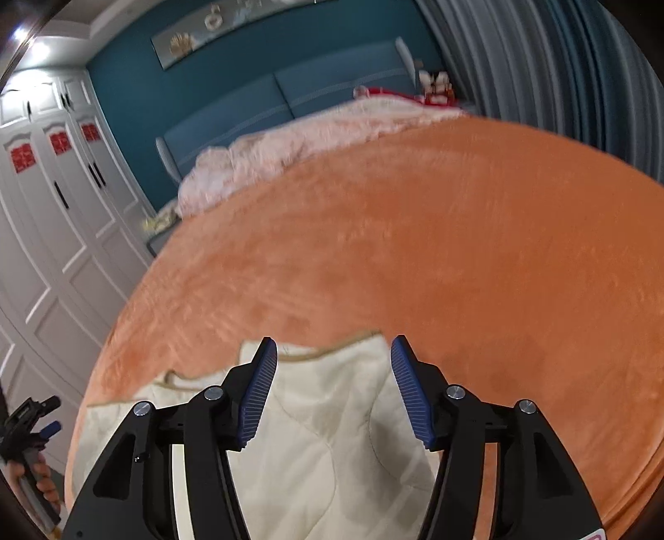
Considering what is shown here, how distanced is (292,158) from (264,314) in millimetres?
1028

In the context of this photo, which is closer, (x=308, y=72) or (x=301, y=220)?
(x=301, y=220)

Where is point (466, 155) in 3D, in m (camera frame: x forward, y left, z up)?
(0.600, -0.382, 0.354)

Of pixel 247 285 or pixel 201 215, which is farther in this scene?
pixel 201 215

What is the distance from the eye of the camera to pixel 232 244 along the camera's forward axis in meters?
0.684

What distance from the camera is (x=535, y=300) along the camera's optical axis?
0.729ft

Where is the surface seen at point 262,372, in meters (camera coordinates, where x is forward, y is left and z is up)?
(0.095, 0.028, -0.037)

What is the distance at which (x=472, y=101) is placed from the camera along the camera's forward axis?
55.31 inches

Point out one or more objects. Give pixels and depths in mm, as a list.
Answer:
- pale pink crumpled blanket (291, 146): 1182 mm
- blue headboard (257, 104): 1379 mm

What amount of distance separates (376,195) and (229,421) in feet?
1.866

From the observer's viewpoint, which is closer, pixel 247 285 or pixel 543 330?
pixel 543 330

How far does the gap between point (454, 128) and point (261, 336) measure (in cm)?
108.4

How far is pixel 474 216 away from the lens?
1.243ft

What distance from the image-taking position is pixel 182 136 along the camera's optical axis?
1.382 metres

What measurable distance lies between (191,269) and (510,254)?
76.0 cm

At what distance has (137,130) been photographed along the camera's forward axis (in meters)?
1.341

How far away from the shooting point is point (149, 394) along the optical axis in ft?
1.019

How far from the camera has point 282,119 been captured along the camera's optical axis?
144.3cm
